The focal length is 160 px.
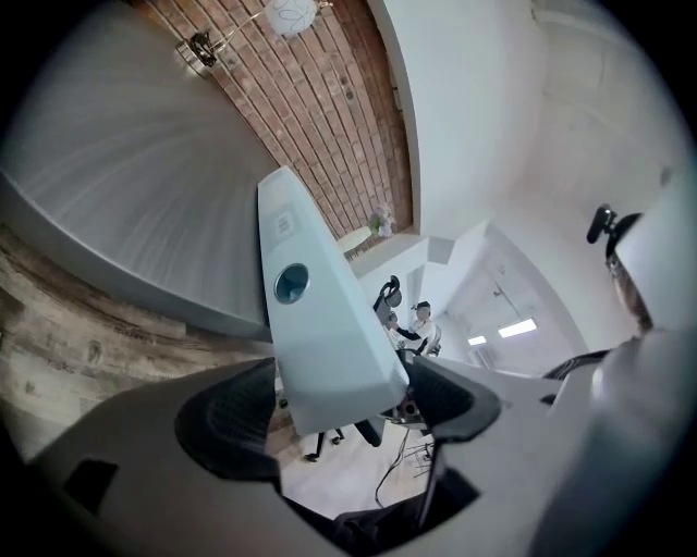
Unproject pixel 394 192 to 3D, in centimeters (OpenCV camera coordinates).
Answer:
(32.5, -60.5, 105.1)

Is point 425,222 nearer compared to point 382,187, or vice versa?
point 382,187

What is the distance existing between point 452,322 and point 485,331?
4.009 feet

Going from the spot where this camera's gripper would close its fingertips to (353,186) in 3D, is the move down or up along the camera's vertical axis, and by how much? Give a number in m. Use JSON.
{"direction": "up", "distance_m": 0.606}

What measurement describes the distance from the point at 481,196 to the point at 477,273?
2.478 m

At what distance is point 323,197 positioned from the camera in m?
0.898

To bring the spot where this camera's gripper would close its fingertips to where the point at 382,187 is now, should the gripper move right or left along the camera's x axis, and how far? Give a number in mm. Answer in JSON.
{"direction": "right", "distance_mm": 220}

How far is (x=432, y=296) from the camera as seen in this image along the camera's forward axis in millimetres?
2948

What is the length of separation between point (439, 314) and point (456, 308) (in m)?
0.637

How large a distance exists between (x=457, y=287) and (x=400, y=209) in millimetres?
3275

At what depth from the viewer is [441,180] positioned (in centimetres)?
92.5

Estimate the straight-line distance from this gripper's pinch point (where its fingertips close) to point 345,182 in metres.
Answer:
0.977

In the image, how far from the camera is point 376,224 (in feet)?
2.449

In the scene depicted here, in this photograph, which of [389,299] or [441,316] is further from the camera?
[441,316]

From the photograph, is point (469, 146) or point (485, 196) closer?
point (469, 146)

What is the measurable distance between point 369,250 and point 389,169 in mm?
693

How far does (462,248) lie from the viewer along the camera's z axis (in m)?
1.375

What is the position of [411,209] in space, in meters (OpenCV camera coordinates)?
(0.513, -0.565, 1.239)

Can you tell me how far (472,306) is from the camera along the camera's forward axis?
3774 millimetres

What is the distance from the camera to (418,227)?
50.17 inches

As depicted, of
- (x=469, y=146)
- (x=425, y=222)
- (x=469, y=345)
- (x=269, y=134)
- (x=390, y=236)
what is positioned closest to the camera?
(x=269, y=134)

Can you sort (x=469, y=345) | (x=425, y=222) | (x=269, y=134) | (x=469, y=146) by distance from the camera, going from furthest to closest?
(x=469, y=345), (x=425, y=222), (x=469, y=146), (x=269, y=134)

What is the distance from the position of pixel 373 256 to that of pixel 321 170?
81.5 centimetres

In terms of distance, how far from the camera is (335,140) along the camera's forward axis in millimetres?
672

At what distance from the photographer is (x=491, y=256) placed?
2.418 m

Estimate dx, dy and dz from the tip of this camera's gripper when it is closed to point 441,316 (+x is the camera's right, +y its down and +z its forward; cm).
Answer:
(312.1, 121.0, 491.6)

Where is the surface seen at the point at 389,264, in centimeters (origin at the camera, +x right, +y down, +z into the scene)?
(34.8, -11.5, 136.6)
